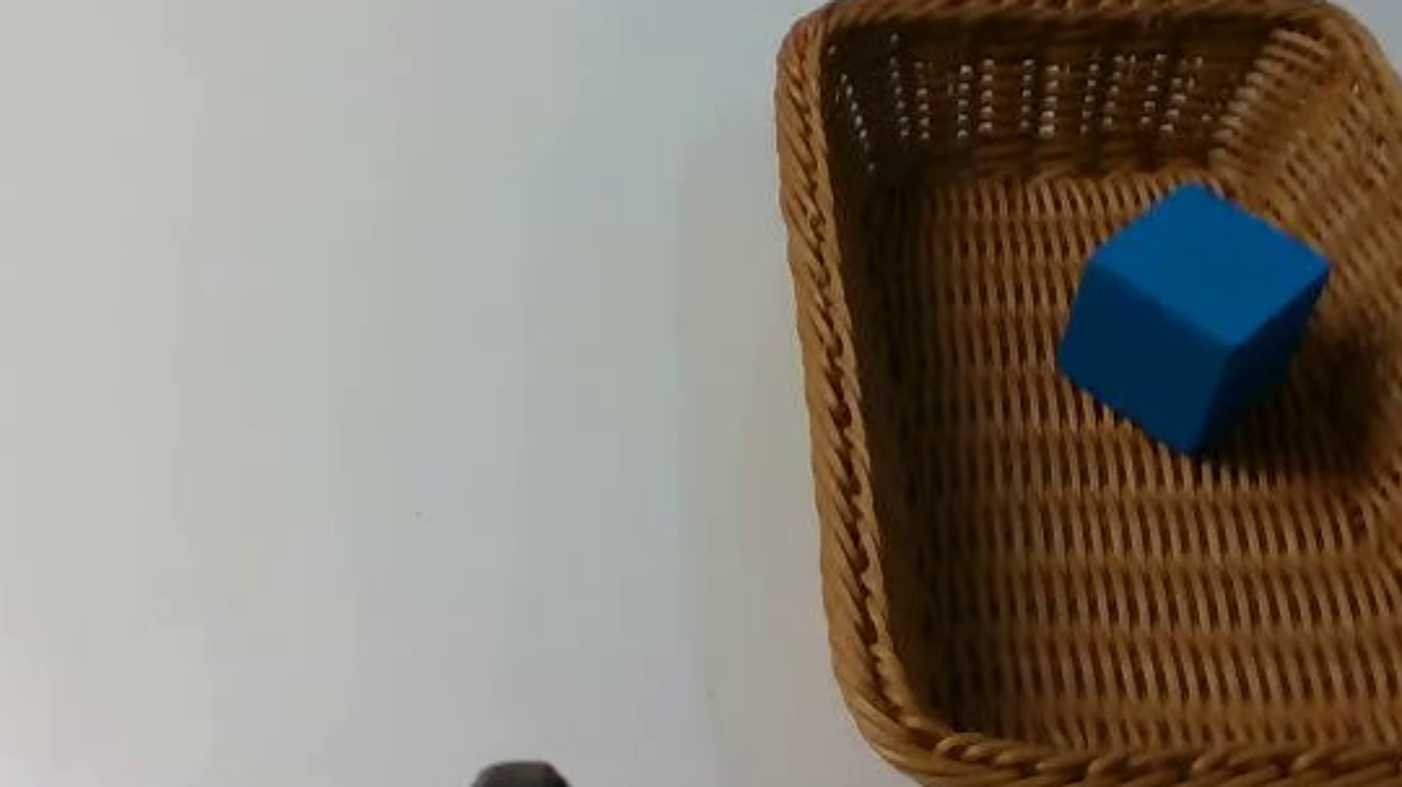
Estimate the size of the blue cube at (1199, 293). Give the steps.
True span ≈ 6.8 cm
Endpoints: (1129, 417), (1245, 214)
Span in the image = √((1245 - 1129)² + (417 - 214)²) = 234 px
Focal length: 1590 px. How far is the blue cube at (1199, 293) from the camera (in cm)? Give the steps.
Depth = focal length · true span / span in the image = 1590 · 6.8 / 234 = 46.2 cm
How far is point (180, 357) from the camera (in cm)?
54.1
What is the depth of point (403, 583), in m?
0.478
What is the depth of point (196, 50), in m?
0.652
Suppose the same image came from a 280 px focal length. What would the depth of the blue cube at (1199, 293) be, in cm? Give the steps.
Depth = focal length · true span / span in the image = 280 · 6.8 / 234 = 8.1 cm
